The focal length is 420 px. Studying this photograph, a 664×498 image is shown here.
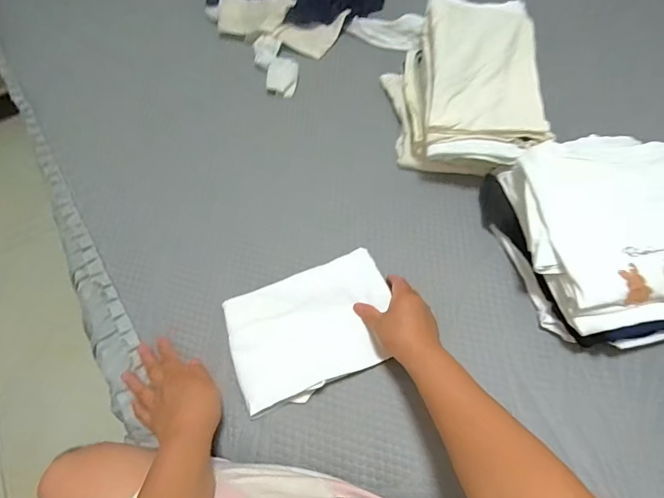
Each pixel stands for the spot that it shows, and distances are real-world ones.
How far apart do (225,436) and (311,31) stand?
743 mm

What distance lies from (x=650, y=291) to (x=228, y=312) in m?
0.500

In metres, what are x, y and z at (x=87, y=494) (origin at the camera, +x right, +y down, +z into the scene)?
(-0.267, 0.269, 0.460)

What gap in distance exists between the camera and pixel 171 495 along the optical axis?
38.2cm

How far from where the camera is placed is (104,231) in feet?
2.080

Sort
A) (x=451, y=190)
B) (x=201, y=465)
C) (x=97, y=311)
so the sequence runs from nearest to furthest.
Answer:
(x=201, y=465)
(x=97, y=311)
(x=451, y=190)

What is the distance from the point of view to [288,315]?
0.551m

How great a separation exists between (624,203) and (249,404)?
518 mm

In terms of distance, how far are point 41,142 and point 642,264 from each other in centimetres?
92.0

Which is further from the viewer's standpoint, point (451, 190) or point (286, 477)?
point (451, 190)

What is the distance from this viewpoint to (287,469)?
0.467 meters

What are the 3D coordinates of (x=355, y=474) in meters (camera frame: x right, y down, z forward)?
(0.028, 0.265, 0.494)

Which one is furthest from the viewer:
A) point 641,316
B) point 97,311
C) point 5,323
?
point 5,323

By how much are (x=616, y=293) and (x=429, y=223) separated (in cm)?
25.5

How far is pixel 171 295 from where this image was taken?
1.939ft

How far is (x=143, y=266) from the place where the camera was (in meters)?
0.609

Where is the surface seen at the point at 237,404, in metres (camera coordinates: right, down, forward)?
(-0.118, 0.193, 0.522)

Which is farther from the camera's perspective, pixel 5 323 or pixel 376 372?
pixel 5 323

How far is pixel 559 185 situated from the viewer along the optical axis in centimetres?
52.4

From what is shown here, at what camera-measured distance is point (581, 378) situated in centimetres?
52.4

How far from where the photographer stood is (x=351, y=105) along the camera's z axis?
76.3 centimetres

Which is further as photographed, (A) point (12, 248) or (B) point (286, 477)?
(A) point (12, 248)

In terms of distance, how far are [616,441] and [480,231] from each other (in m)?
0.303
